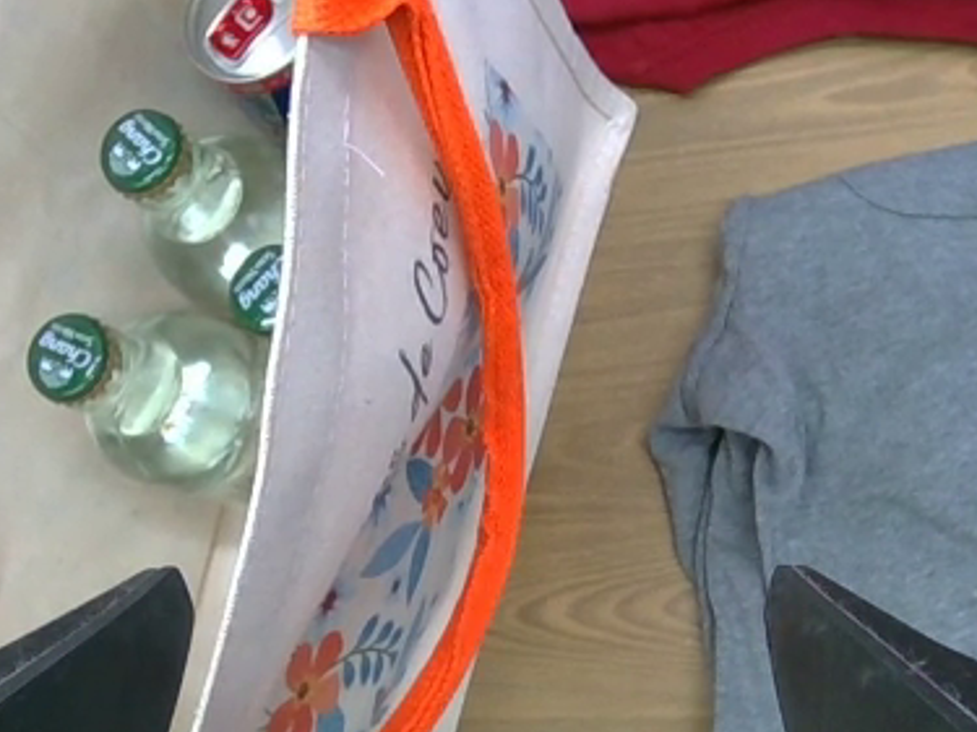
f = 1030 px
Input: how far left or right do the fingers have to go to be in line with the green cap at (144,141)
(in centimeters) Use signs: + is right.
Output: -10.3
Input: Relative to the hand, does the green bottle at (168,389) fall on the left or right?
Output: left
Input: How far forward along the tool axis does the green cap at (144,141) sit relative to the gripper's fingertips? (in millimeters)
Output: 190
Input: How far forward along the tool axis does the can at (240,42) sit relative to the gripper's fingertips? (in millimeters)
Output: 251
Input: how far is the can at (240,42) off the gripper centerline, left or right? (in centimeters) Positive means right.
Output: -8.4
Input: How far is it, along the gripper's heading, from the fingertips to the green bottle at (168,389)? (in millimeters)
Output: 148
